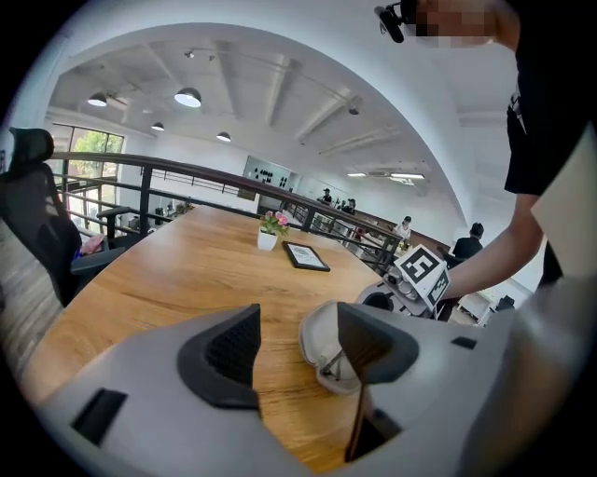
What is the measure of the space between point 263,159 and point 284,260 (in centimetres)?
589.0

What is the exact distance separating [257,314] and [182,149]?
257.50 inches

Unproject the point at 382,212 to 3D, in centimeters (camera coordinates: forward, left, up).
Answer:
(470.4, -308.8, 90.3)

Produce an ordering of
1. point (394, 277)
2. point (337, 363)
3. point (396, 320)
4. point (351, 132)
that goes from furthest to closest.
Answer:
point (351, 132)
point (394, 277)
point (337, 363)
point (396, 320)

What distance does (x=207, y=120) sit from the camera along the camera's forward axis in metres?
3.57

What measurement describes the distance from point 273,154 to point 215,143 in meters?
2.31

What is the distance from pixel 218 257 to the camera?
36.6 cm

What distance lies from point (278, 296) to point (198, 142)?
20.753ft

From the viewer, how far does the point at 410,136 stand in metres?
2.35

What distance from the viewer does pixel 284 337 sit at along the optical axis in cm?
21.9

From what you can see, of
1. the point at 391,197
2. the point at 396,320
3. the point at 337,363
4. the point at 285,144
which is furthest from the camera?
the point at 285,144

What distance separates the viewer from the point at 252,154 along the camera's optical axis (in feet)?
16.28

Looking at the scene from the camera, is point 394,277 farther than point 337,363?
Yes

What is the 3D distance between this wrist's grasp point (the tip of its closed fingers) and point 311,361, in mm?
146

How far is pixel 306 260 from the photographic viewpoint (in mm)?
542

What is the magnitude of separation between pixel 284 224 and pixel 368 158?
545.0 cm

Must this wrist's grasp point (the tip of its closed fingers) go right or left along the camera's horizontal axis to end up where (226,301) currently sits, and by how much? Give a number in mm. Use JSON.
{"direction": "left", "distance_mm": 151}

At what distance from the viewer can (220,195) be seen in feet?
15.53

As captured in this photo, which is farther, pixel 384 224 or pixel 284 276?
pixel 384 224

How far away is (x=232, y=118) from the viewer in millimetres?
3848

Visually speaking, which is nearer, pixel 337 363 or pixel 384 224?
pixel 337 363

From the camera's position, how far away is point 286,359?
0.596 feet

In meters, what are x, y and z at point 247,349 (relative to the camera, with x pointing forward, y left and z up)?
(0.074, 0.033, -0.073)

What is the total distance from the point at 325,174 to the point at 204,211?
5.89 metres

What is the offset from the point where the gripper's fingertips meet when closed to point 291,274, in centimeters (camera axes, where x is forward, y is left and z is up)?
(32.1, 3.1, -6.3)

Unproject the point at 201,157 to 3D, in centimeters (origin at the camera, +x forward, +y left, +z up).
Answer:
(425.9, 368.0, 299.8)

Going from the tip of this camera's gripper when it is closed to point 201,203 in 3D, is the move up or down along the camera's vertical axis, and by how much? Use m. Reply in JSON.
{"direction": "up", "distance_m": 0.283}
